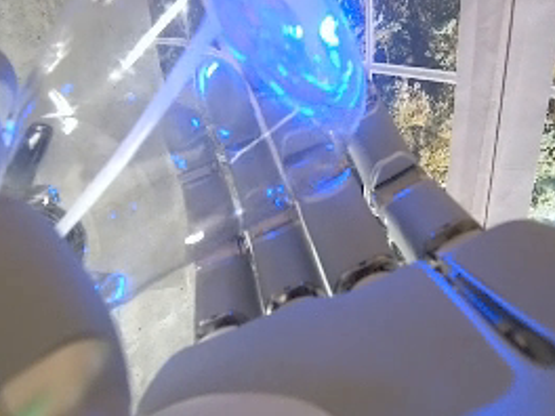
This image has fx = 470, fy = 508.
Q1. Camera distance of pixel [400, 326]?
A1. around 6.7 cm

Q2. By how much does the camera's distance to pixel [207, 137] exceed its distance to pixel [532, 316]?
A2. around 6.1 cm

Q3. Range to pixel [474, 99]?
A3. around 52.4 cm

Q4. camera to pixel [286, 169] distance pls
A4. around 12.4 cm

